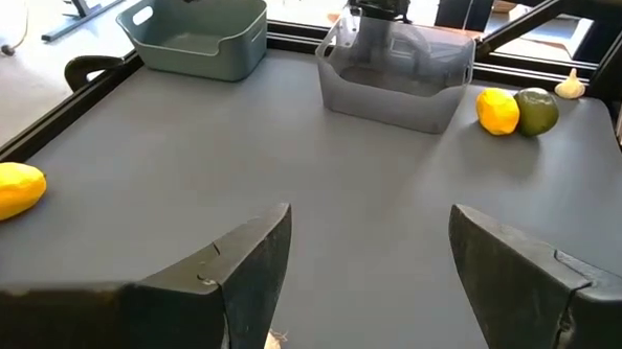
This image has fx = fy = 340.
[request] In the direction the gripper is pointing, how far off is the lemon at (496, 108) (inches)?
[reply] 13.1 inches
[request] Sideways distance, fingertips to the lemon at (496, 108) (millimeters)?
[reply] Right: 196 millimeters
